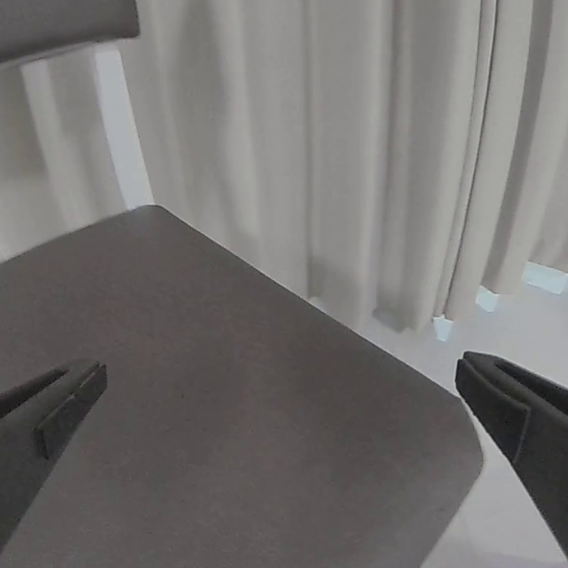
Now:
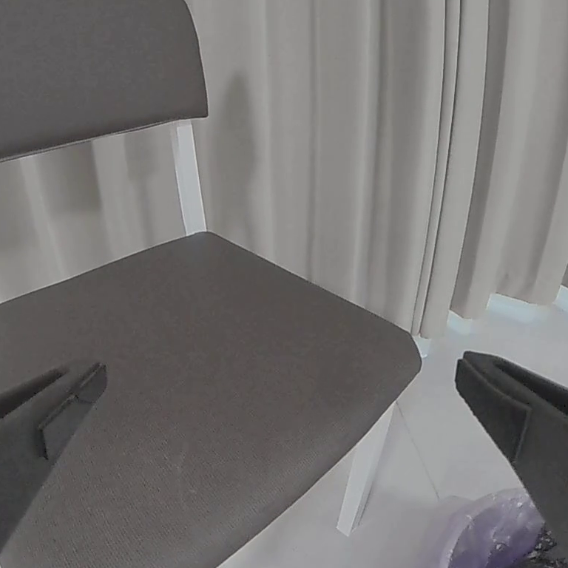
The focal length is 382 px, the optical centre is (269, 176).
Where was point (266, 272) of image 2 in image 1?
[222, 274]
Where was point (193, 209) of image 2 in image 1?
[131, 173]
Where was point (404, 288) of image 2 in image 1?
[427, 260]
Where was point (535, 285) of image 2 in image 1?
out of view
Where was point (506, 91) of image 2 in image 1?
[556, 13]
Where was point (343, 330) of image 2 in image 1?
[340, 400]
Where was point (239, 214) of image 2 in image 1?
[213, 170]
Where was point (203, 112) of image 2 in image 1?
[129, 29]
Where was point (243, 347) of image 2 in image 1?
[157, 432]
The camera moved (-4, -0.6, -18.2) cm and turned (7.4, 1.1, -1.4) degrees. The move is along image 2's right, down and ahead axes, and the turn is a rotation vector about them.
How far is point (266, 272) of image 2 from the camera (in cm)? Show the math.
Same point in image 1: (222, 274)
Lens distortion: small
Corrected for the turn = (222, 274) rotated by (-7.4, -1.1, 1.4) degrees = (209, 328)
Shift in x = 209 - 266 = -57 px
Pixels from centre = 209 - 269 = -60 px
Depth = (focal length × move right - pixels from centre × move ahead) / shift = (382 × (-4) - (-60) × (-18.2)) / (-57) = (-1528 - 1092) / (-57) = -2620 / (-57) = 46.0 cm
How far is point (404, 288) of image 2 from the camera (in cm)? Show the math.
Same point in image 1: (427, 260)
Lens distortion: too large to triangulate
Depth by eye ≈ 79.4 cm
